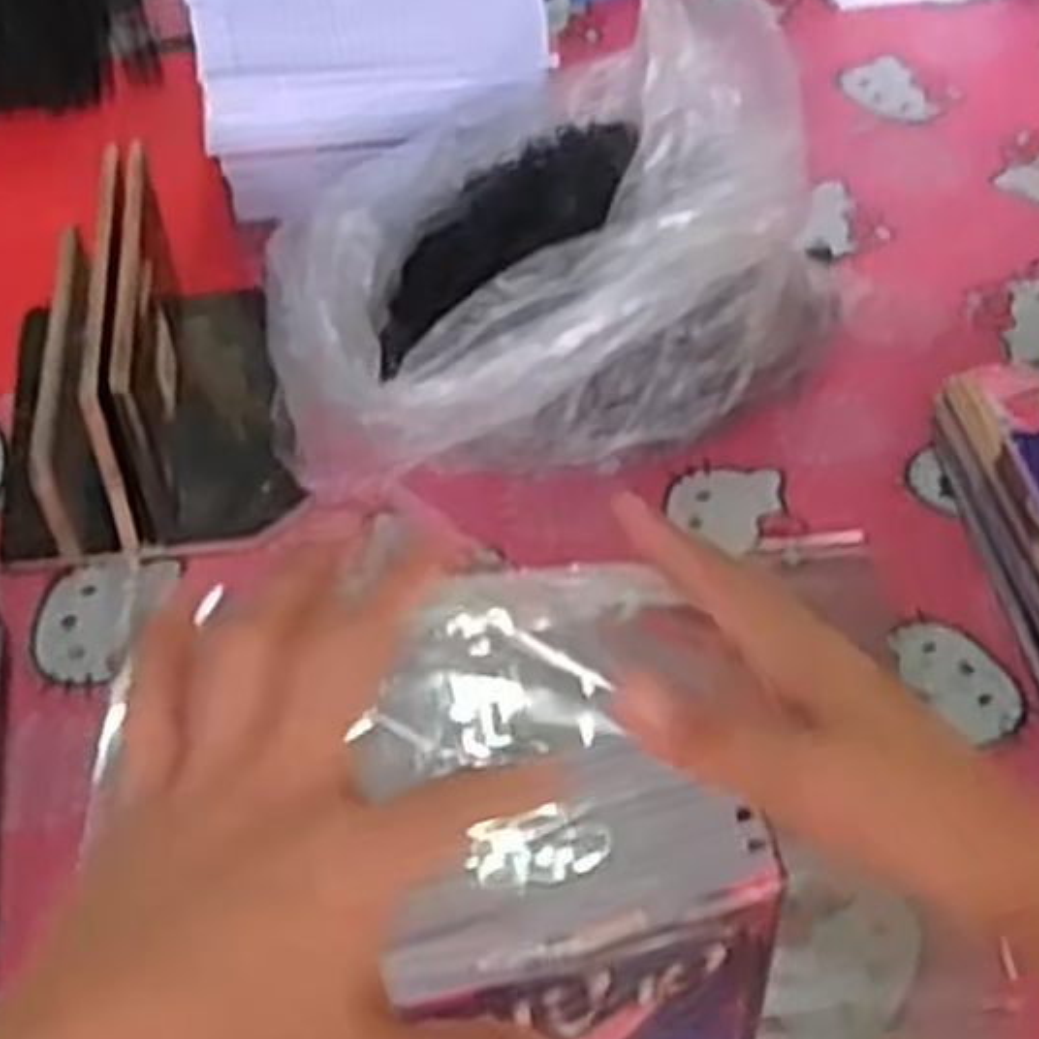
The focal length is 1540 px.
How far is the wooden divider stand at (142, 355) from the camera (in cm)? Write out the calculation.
Endpoints: (139, 142), (139, 555)
Physical span ~ 21.5 cm
Apparent span = 555 - 142 = 413 px
Depth = focal length * physical span / apparent span = 1540 * 21.5 / 413 = 80.2 cm
